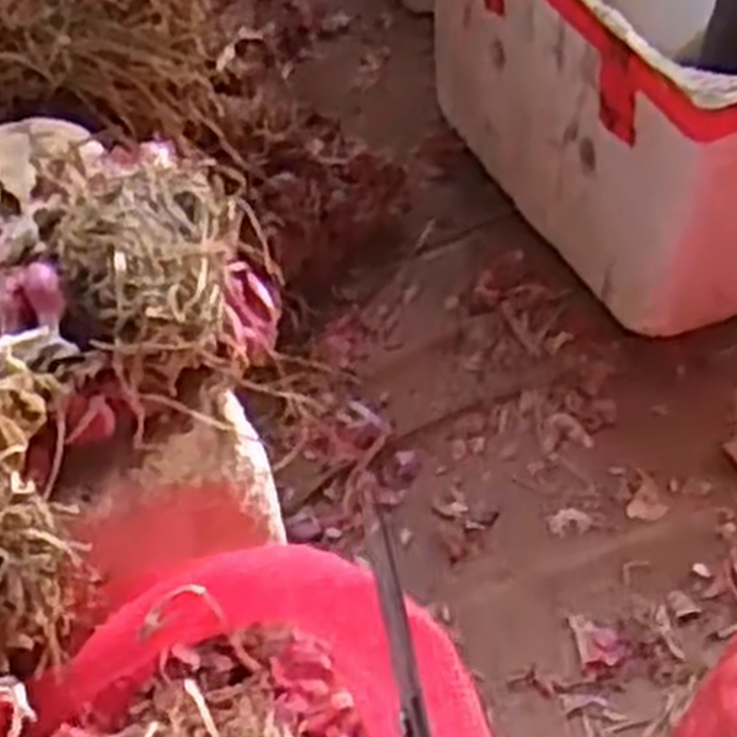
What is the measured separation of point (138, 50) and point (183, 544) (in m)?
0.461

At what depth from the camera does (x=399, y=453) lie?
110.8cm

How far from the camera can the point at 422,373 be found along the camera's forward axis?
119.2 cm

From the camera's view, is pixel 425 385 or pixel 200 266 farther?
pixel 425 385

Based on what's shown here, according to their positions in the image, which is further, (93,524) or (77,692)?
(93,524)

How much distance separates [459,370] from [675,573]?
0.315m

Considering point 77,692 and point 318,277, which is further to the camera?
point 318,277

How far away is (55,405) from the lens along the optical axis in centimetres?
61.0

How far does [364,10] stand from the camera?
67.61 inches

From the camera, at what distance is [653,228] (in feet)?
3.590

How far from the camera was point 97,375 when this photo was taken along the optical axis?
644 mm

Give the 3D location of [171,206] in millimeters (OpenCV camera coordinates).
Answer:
(-115, -94, 686)

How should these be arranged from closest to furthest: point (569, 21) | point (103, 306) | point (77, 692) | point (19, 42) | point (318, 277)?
point (77, 692), point (103, 306), point (19, 42), point (569, 21), point (318, 277)

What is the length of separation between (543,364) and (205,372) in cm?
58.7

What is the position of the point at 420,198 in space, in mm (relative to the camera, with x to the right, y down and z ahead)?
(63, -203, 1389)

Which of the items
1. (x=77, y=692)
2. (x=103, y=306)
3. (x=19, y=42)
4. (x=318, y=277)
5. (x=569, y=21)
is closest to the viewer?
(x=77, y=692)

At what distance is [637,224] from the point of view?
1117 millimetres

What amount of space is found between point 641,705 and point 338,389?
436mm

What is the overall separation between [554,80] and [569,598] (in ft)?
1.732

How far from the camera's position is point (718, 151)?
0.990m

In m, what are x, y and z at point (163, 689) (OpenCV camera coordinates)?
(-0.108, 0.168, 0.583)

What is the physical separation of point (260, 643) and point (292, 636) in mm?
18

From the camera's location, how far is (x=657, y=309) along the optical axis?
1147 millimetres
